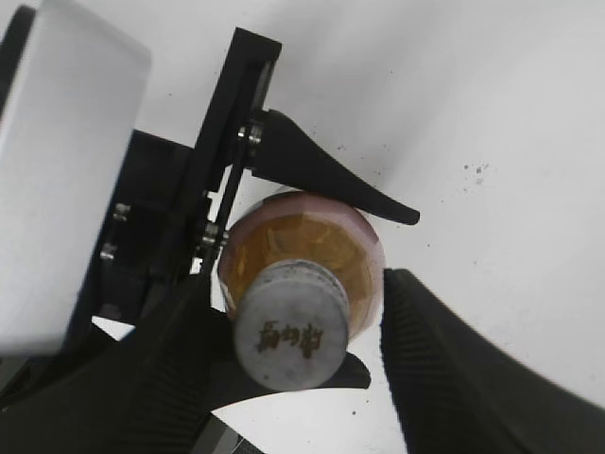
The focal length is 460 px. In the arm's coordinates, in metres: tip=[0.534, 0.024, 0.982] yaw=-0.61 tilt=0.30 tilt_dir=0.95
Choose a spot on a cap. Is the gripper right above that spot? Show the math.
Cap: pixel (289, 337)
Spot straight below the gripper: (300, 306)
Offset right in the image ≈ -0.003 m
Offset up in the image ≈ -0.007 m
Image right, in the arm's axes = (cos(yaw), sin(yaw)) = (cos(-0.61), sin(-0.61)) = (0.820, -0.573)
Image up, in the arm's axes = (-sin(yaw), cos(yaw)) = (0.573, 0.820)
Move = offset right × image right + offset up × image up = -0.003 × (0.820, -0.573) + (-0.007) × (0.573, 0.820) = (-0.006, -0.004) m
Target = tip + move = (0.534, 0.024) + (-0.006, -0.004) = (0.528, 0.020) m
Length of the move = √((-0.006)² + (-0.004)²) = 0.007 m
Lined up (within 0.02 m)? 0.007 < 0.02, so yes
